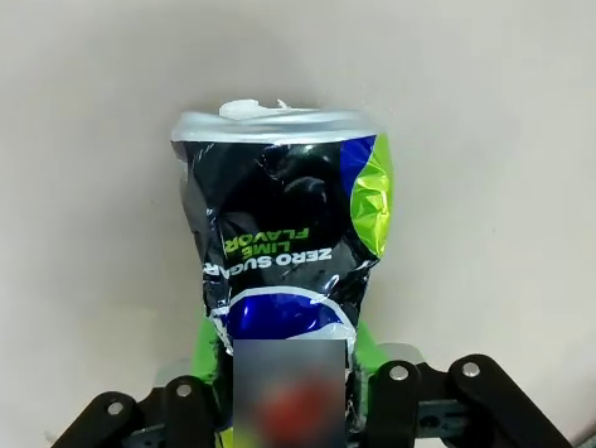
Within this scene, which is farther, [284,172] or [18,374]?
[18,374]

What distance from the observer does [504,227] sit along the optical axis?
0.166 meters

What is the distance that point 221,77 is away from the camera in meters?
0.139

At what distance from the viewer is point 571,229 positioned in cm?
17.2

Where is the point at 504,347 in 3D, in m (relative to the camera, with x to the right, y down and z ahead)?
(0.091, 0.054, 0.181)

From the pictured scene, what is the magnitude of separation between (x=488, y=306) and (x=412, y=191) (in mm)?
61

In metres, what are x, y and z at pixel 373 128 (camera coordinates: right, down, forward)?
(0.018, -0.023, 0.107)

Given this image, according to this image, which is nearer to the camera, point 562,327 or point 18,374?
point 18,374

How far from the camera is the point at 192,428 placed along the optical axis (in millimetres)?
91

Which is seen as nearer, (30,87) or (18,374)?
(30,87)

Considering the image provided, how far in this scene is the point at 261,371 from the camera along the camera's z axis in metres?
0.113

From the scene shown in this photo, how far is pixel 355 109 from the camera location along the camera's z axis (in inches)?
5.82

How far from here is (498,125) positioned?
0.511ft

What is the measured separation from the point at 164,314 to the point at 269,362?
2.36 inches

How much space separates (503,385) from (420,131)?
0.294 feet

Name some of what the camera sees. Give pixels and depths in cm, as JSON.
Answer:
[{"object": "crushed black can", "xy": [284, 277], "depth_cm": 10.9}]

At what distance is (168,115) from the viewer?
5.53 inches

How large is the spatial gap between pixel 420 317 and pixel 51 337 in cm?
14.3
